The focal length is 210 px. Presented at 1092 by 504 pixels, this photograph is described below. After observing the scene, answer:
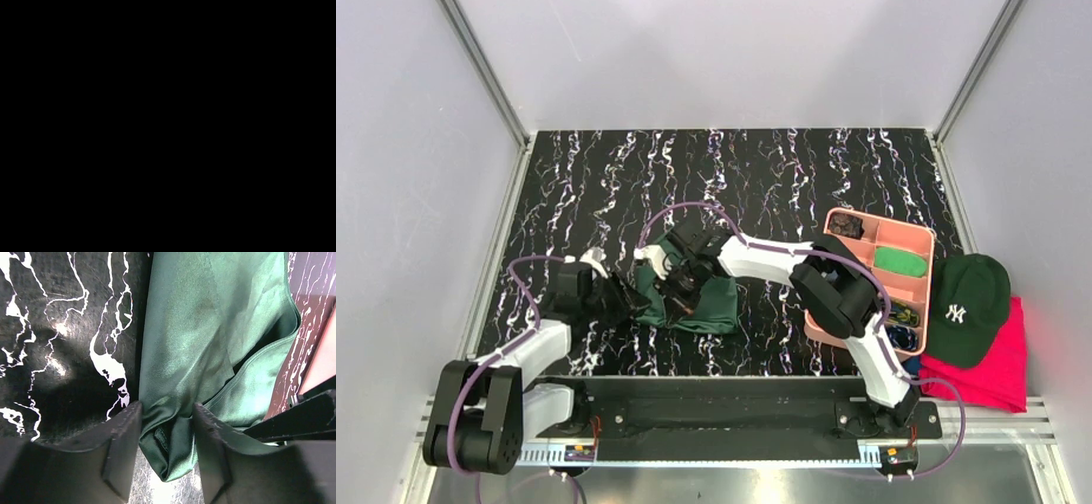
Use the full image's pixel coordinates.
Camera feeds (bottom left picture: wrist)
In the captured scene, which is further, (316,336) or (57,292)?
(316,336)

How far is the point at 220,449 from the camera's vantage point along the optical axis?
0.239ft

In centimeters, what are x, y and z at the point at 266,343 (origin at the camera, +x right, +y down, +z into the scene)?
(11.9, -4.5, 24.7)

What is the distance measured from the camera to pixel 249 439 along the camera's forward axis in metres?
0.082

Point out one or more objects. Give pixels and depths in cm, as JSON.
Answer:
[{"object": "napkin", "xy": [199, 346], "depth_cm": 16.3}]

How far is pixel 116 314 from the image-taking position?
0.123 metres

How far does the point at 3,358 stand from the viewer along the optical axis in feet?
0.308

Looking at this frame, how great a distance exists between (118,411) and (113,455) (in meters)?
0.075

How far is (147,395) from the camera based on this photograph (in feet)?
0.476

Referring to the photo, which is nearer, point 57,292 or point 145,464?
point 57,292

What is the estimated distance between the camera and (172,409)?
0.157 m

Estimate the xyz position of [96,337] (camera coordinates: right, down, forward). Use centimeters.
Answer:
(-4.2, -2.5, 11.9)

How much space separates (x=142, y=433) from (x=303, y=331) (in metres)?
0.329

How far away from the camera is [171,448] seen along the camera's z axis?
15.3 cm

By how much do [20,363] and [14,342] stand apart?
0.41 inches

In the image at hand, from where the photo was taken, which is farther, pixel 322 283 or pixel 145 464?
pixel 322 283

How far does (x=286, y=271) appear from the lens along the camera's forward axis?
0.757 ft

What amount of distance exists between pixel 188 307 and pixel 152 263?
38 mm
